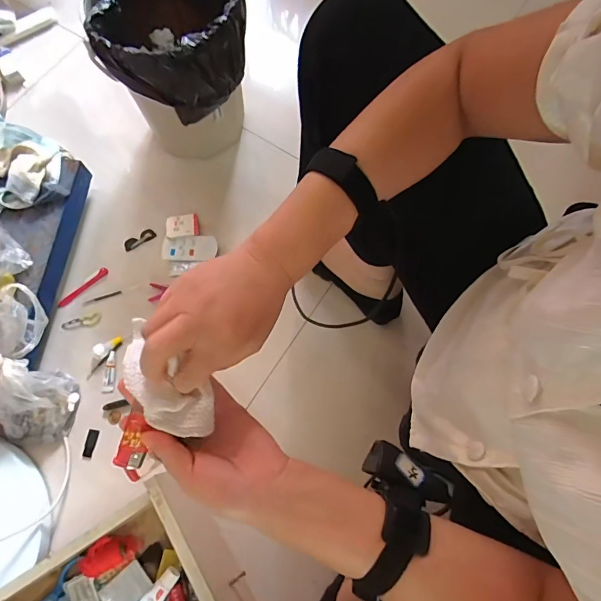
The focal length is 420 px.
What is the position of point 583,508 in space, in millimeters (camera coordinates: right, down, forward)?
(150, 110, 222)

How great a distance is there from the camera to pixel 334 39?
38.6 centimetres

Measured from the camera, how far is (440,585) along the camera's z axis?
0.995ft

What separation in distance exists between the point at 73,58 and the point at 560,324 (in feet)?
3.647

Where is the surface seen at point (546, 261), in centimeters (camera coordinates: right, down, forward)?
(20.9, -3.4, 35.7)

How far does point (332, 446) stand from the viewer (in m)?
0.732

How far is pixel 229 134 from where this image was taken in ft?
2.716

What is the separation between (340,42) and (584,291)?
305 millimetres

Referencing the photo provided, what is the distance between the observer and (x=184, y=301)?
30.4 centimetres

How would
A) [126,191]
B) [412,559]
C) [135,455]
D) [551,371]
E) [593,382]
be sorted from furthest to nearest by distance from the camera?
1. [126,191]
2. [135,455]
3. [412,559]
4. [551,371]
5. [593,382]

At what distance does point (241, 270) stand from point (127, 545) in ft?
1.684

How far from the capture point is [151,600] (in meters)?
0.564

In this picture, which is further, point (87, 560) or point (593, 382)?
point (87, 560)

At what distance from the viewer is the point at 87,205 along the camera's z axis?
84.4cm

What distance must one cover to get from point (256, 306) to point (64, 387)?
535mm

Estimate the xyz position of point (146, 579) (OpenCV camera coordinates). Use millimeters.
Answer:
(-215, 389, 586)

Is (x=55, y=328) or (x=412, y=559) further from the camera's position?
(x=55, y=328)

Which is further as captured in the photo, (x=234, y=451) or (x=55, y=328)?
(x=55, y=328)

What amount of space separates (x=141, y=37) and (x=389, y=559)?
87.7 cm

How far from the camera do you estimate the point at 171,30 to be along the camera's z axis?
30.42 inches

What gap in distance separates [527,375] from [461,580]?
162 mm

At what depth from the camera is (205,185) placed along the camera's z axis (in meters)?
0.871

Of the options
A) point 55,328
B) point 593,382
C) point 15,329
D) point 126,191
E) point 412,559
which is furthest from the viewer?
point 126,191
